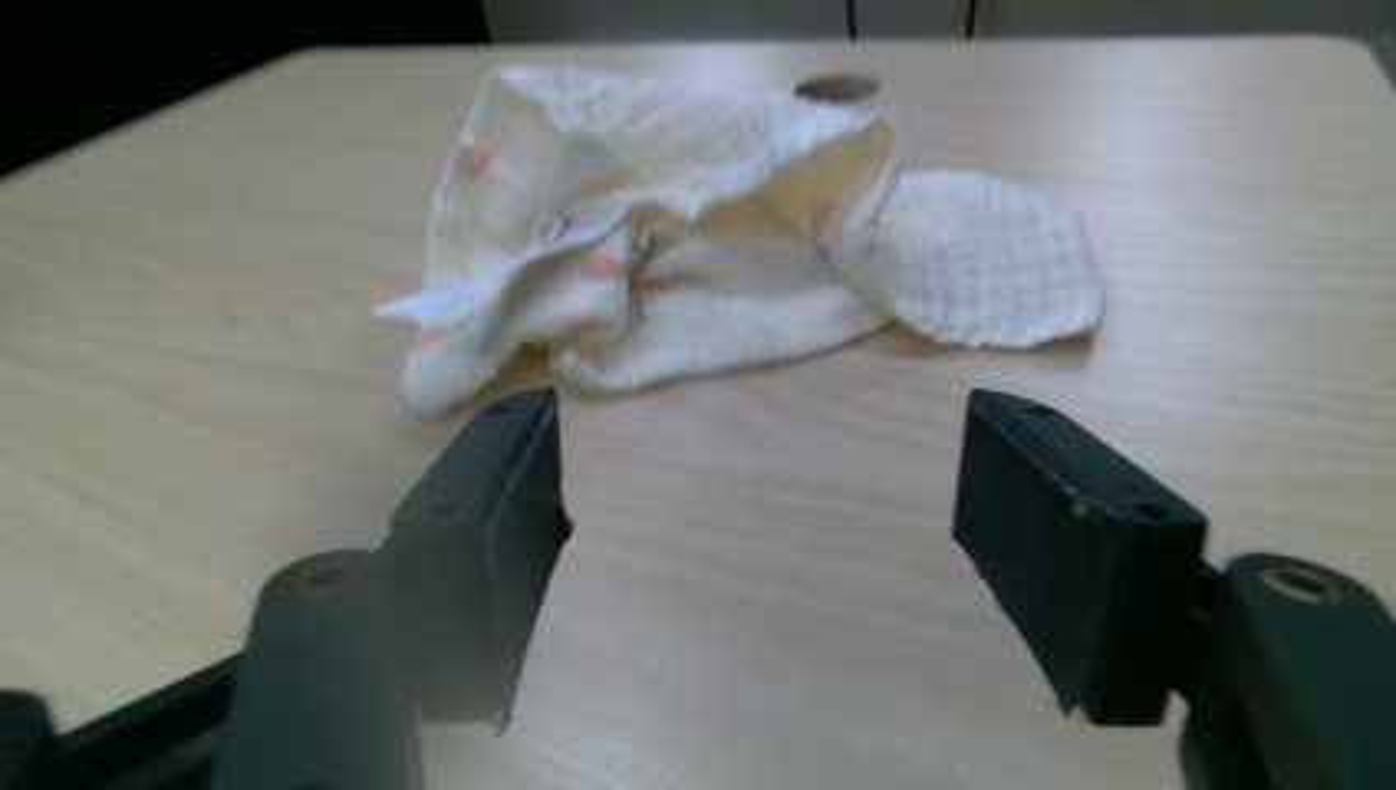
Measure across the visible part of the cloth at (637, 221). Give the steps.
True size ~ 22.8 cm
Edge pixels: (425, 246), (997, 180)
Size in the image = sqrt((997 - 425)**2 + (246 - 180)**2) = 576 px
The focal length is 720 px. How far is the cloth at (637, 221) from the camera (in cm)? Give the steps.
Distance from the camera = focal length * true size / size in the image = 720 * 22.8 / 576 = 28.5 cm
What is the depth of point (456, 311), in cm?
24.4
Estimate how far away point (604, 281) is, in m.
0.238
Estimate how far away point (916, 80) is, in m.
0.400
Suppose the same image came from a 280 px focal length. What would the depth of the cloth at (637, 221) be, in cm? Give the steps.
Distance from the camera = focal length * true size / size in the image = 280 * 22.8 / 576 = 11.1 cm
